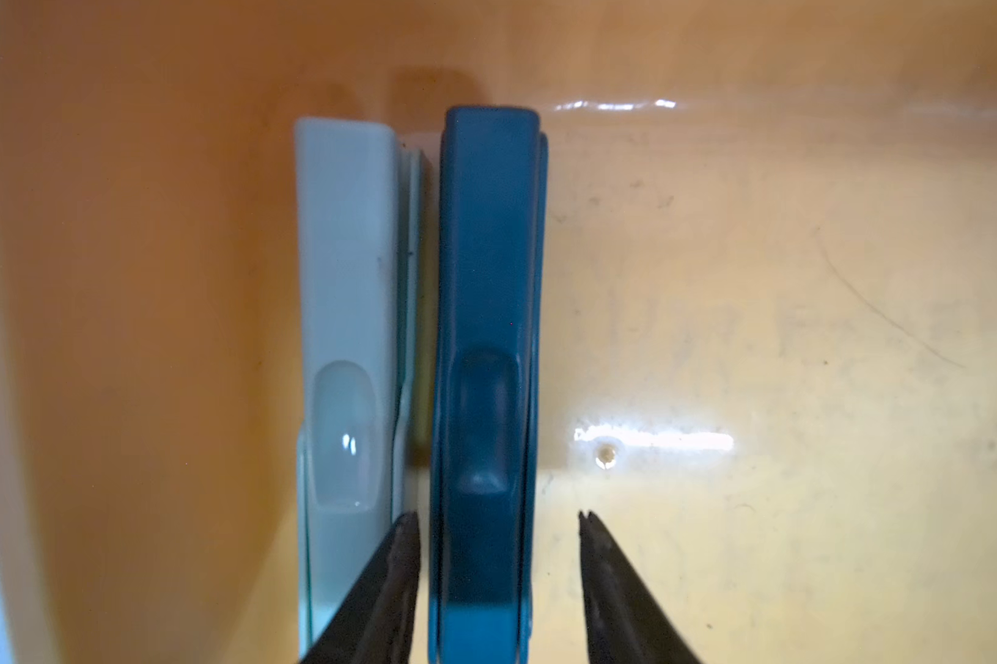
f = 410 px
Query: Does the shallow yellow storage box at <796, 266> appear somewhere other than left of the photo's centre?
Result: yes
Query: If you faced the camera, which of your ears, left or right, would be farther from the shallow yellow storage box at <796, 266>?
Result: right
